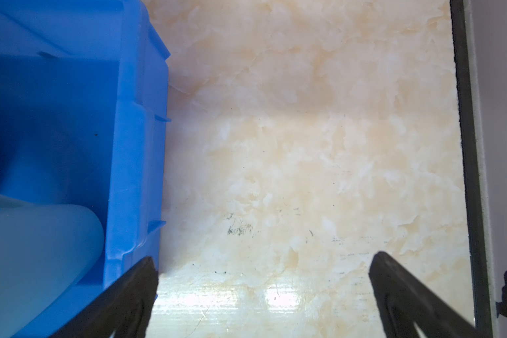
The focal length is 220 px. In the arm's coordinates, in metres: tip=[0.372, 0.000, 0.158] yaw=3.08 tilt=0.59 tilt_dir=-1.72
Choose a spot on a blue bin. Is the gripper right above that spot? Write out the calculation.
Blue bin: at (63, 53)
Spot straight below the gripper: (254, 207)
Offset right in the image ≈ -0.196 m
Offset up in the image ≈ 0.149 m
Image right, in the arm's axes = (cos(yaw), sin(yaw)) = (cos(3.08), sin(3.08)) = (-0.998, 0.062)
Image up, in the arm's axes = (-sin(yaw), cos(yaw)) = (-0.062, -0.998)
Move = offset right × image right + offset up × image up = -0.196 × (-0.998, 0.062) + 0.149 × (-0.062, -0.998) = (0.186, -0.161) m
New position = tip + move = (0.372, 0.000) + (0.186, -0.161) = (0.558, -0.161) m
Distance to move = √(0.186² + (-0.161)²) = 0.246 m
Lined up (within 0.02 m)? 0.246 ≥ 0.02, so no
